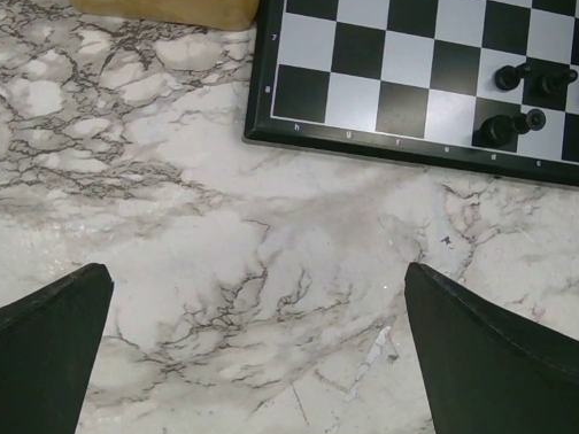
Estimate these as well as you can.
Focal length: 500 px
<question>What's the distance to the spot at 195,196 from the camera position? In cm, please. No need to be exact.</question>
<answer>The depth is 30 cm.</answer>
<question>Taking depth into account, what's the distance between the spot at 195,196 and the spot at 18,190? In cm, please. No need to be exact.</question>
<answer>Approximately 10 cm.</answer>
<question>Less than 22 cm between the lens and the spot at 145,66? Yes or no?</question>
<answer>No</answer>
